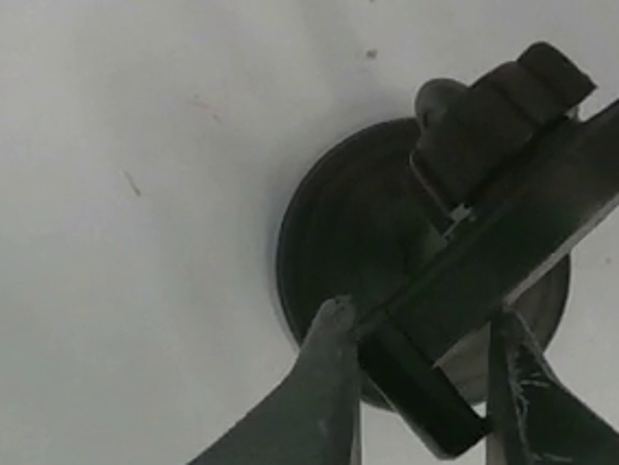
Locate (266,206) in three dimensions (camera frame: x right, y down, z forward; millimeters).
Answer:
(-15, -10, 335)

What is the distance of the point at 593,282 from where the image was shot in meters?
0.33

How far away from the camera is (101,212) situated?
33.7cm

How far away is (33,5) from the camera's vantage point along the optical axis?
34.5 cm

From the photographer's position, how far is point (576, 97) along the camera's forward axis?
137 mm

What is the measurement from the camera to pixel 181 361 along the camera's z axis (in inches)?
13.01

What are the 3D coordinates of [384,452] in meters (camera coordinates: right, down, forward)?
(0.008, 0.022, 0.085)

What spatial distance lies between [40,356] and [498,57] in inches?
8.22

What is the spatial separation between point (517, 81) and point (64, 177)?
23.6 cm

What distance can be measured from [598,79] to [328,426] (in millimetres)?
281

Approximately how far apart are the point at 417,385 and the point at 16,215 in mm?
248

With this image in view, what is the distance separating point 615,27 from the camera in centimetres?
33.7

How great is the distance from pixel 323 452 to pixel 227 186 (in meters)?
0.26

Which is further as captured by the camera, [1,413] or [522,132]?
[1,413]

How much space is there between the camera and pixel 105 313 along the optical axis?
0.33 metres

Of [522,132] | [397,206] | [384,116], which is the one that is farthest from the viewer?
[384,116]

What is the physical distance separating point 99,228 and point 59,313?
34mm

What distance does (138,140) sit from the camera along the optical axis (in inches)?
13.33

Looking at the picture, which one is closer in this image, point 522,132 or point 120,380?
point 522,132

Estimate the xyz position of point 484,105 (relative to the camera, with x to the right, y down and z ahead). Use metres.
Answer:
(0.029, -0.021, 0.138)

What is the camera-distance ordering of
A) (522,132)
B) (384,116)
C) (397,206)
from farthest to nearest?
1. (384,116)
2. (397,206)
3. (522,132)

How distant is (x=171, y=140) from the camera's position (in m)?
0.34

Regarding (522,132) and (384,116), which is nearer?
(522,132)
